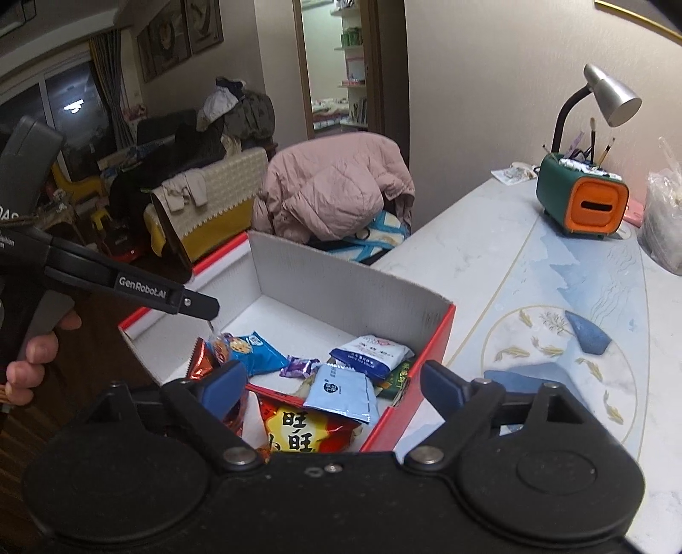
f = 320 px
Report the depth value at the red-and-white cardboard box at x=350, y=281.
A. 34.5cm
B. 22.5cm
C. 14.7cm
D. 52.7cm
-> A
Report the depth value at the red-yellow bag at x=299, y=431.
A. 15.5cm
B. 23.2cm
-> B
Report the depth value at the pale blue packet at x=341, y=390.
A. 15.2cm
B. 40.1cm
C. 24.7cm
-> C
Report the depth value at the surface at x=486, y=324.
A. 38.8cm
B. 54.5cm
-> A
